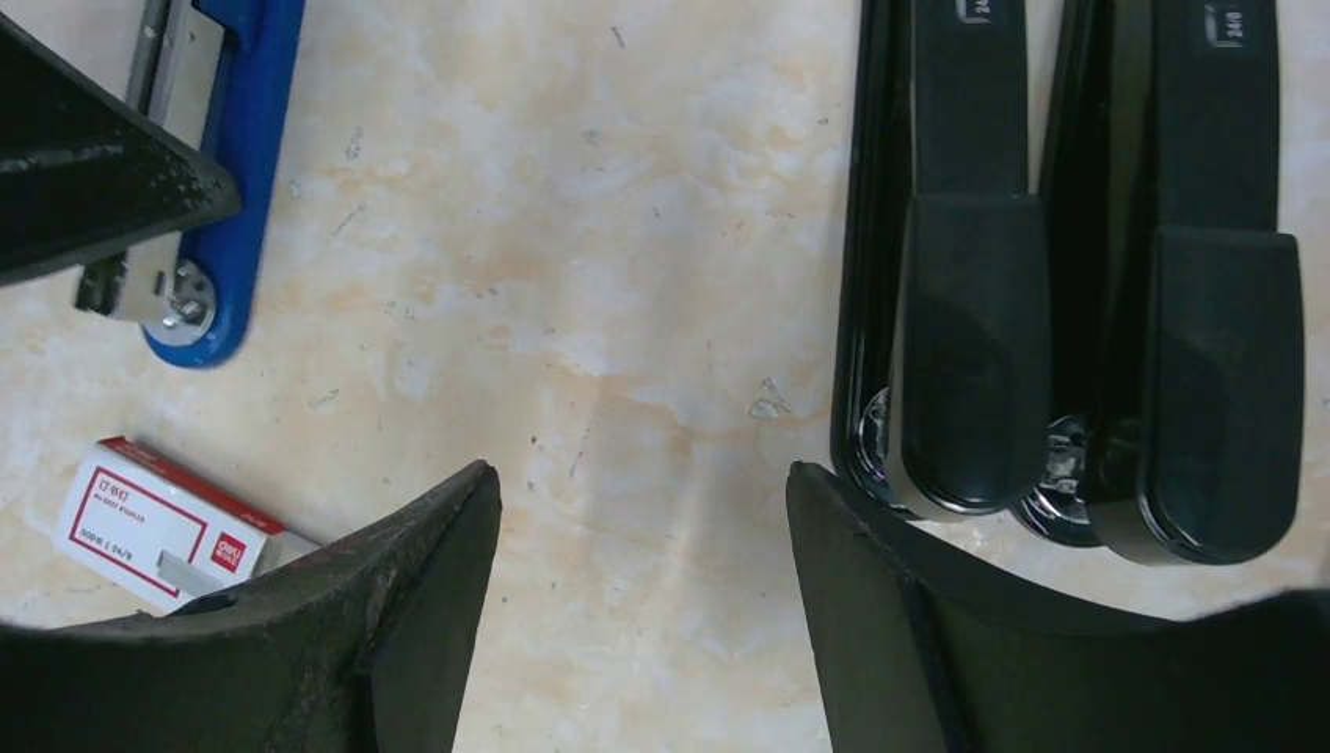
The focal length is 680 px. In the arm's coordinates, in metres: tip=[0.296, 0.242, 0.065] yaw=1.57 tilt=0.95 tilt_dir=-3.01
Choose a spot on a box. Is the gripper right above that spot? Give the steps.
Box: pixel (154, 526)
Spot straight below the gripper: (681, 463)
Gap right in the image: about -0.167 m
Gap up in the image: about -0.022 m
Image right, in the arm's axes = (cos(yaw), sin(yaw)) = (cos(1.57), sin(1.57)) = (0.001, 1.000)
Image up, in the arm's axes = (-sin(yaw), cos(yaw)) = (-1.000, 0.001)
Move = gap right * image right + gap up * image up = -0.167 * (0.001, 1.000) + (-0.022) * (-1.000, 0.001) = (0.022, -0.167) m
New position = tip + move = (0.296, 0.242) + (0.022, -0.167) = (0.318, 0.075) m
Distance to move = sqrt(0.022^2 + (-0.167)^2) = 0.168 m
Lined up (within 0.02 m)? 0.168 >= 0.02, so no
